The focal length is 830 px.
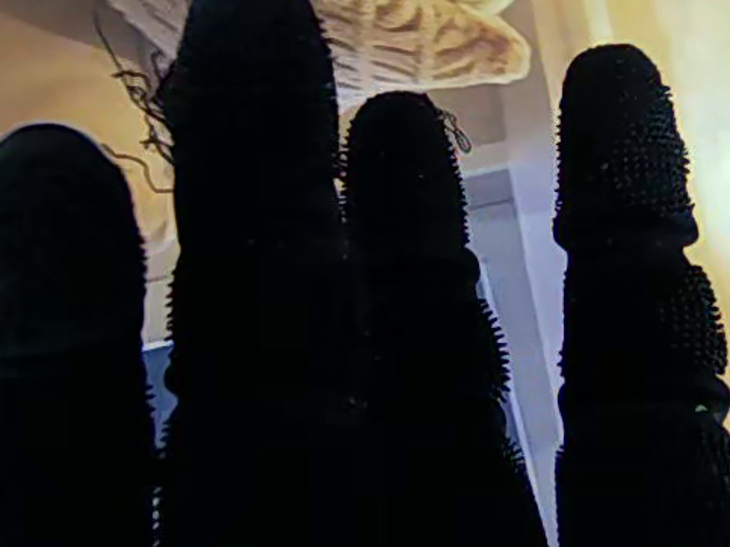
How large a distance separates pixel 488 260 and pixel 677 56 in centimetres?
20.0

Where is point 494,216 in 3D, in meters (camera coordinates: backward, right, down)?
(-0.525, 0.085, -0.037)

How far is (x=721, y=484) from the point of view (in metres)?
0.113

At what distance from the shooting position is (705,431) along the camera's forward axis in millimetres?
116

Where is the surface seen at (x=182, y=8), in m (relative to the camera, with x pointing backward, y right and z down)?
(-0.510, -0.112, -0.166)

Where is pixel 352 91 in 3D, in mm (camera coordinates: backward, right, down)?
(-519, -7, -117)

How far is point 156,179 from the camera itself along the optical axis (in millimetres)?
509

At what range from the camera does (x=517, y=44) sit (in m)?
0.530

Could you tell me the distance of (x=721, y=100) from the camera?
54.8cm

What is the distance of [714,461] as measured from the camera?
114mm

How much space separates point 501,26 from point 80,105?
0.268 m

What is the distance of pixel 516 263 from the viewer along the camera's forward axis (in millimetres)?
525

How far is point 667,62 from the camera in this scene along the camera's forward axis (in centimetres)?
54.4

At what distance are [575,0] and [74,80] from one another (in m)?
0.326

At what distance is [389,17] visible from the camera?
1.717ft
